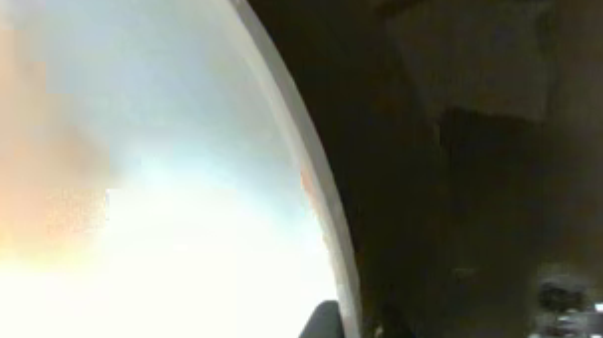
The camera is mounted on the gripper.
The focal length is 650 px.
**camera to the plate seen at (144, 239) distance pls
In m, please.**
approximately 0.122 meters

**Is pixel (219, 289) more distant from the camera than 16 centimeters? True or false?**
false

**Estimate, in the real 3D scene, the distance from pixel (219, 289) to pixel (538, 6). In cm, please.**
approximately 7.1 centimeters

